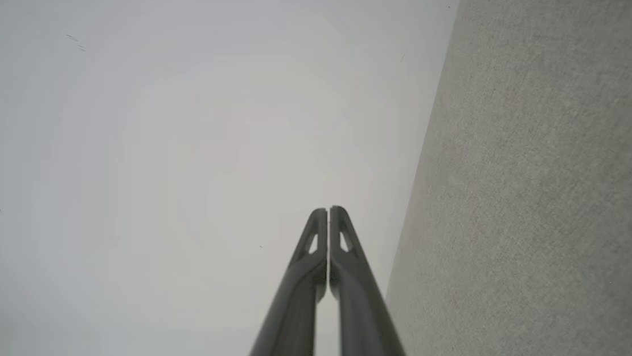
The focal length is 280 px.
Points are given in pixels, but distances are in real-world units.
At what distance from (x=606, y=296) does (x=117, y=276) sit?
0.835 m

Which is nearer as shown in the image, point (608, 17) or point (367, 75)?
point (608, 17)

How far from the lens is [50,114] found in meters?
0.500

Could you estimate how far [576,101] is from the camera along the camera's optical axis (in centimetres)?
14.7

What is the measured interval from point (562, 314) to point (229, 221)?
57.4 cm

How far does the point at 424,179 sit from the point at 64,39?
0.617m

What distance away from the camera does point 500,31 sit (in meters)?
0.218

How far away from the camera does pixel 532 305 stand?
0.590 ft

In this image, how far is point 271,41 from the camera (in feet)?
1.535

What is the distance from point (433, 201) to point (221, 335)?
70.8cm

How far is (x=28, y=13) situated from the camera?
0.424 meters

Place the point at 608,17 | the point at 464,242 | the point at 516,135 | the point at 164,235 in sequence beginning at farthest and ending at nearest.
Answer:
the point at 164,235
the point at 464,242
the point at 516,135
the point at 608,17

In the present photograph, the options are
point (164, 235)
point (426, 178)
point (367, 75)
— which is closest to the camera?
point (426, 178)

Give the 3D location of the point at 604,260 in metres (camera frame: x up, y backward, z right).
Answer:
(-0.041, -0.133, 0.144)

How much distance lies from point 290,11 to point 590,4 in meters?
0.407

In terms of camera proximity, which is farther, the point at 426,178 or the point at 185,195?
the point at 185,195

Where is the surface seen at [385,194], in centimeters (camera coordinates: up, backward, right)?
(-3.5, -60.5, 15.0)

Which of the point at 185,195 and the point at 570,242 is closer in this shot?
the point at 570,242

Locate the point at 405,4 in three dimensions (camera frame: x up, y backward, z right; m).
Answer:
(0.288, -0.448, 0.148)

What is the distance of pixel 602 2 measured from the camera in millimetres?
130

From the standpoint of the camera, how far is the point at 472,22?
26.8 centimetres

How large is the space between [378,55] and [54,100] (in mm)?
586

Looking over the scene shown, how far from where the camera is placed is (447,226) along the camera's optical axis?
305 mm
